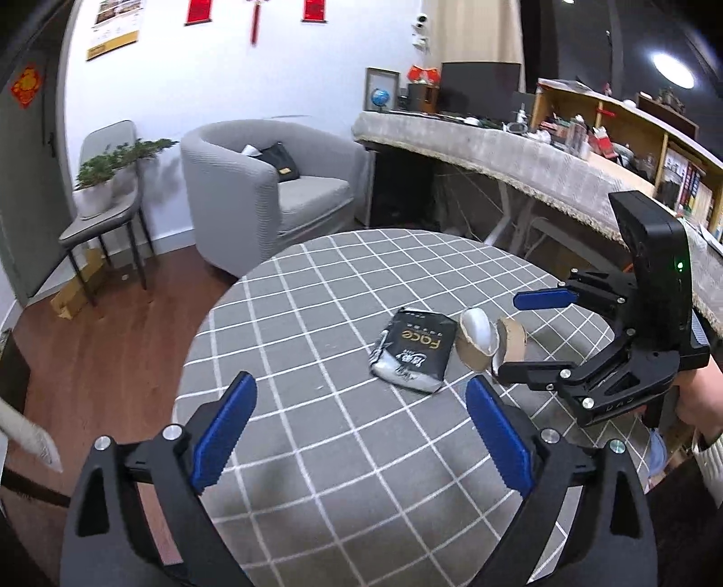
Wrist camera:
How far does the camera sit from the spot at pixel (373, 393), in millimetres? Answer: 194
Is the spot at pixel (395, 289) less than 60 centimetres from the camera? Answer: Yes
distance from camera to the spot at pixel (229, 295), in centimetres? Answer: 27
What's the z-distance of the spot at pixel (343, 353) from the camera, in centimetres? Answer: 22
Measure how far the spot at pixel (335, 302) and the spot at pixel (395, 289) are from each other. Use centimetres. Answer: 7
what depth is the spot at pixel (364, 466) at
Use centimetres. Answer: 15
